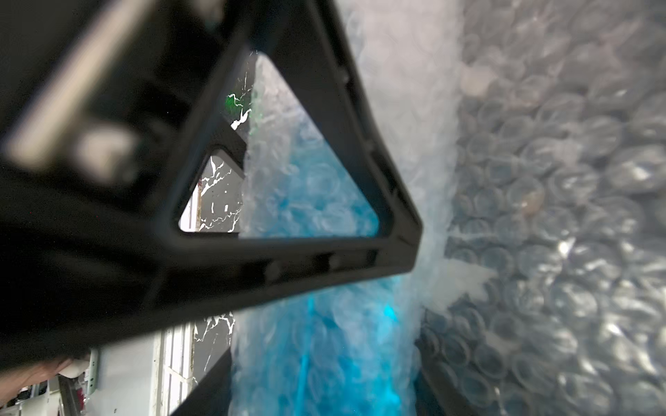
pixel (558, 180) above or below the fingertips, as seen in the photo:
Above.
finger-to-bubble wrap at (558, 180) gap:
10 cm.
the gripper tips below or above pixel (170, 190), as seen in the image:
Below.
